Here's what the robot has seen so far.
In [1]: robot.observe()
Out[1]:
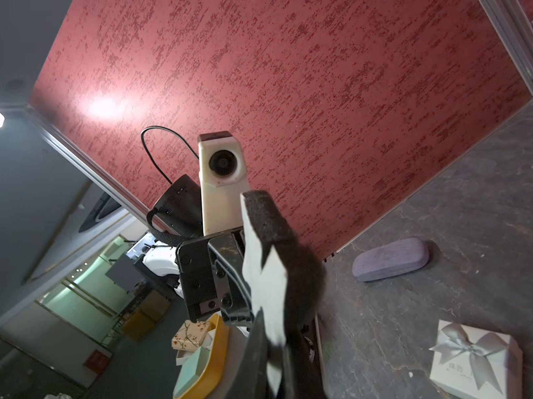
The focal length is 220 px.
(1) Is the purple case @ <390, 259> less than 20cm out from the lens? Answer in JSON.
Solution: {"answer": false}
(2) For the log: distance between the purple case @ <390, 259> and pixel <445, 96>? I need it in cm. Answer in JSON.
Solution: {"answer_cm": 42.8}
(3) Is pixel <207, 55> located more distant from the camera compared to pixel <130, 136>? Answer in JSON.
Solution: {"answer": false}
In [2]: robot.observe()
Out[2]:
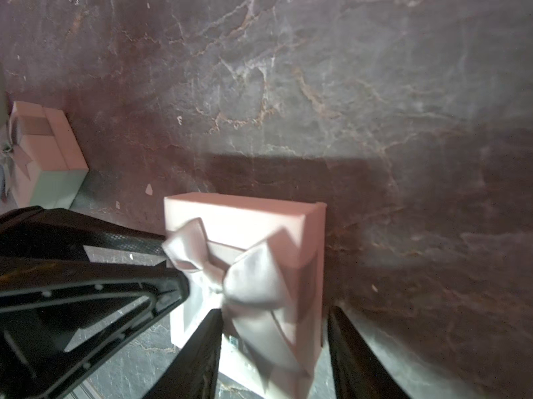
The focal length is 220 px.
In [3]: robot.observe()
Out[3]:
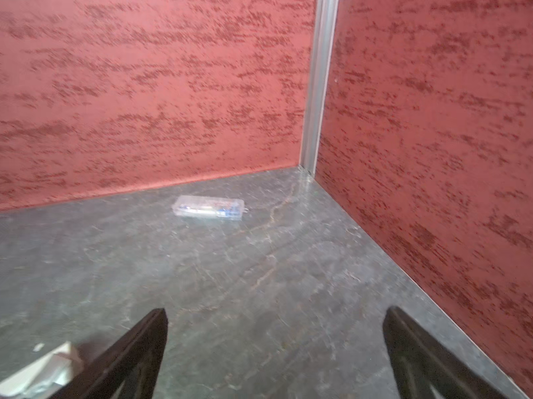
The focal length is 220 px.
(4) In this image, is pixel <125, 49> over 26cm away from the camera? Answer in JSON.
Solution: {"answer": true}
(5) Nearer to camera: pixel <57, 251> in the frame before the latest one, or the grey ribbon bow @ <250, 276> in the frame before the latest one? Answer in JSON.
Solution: {"answer": "grey ribbon bow @ <250, 276> in the frame before the latest one"}
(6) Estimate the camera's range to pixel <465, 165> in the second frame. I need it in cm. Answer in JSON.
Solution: {"answer_cm": 8.0}
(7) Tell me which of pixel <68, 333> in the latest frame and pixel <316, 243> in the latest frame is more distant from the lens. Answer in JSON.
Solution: {"answer": "pixel <316, 243> in the latest frame"}
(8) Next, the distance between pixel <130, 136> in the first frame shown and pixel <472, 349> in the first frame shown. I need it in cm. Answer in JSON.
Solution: {"answer_cm": 84.3}
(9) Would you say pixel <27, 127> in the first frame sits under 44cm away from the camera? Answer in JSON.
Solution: {"answer": false}
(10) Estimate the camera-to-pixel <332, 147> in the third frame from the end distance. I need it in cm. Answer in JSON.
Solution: {"answer_cm": 62.9}
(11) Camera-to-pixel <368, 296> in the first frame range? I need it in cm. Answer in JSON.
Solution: {"answer_cm": 47.8}
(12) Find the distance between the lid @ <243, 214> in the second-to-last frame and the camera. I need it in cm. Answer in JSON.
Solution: {"answer_cm": 8.6}
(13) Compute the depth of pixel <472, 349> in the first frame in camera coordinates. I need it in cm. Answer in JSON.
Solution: {"answer_cm": 26.4}
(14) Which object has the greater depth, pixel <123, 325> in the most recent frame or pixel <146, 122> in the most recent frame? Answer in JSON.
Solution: {"answer": "pixel <146, 122> in the most recent frame"}
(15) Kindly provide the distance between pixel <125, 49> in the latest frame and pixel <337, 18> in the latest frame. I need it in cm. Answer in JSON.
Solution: {"answer_cm": 39.5}
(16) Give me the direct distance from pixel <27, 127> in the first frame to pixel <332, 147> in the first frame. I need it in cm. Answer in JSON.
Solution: {"answer_cm": 88.2}
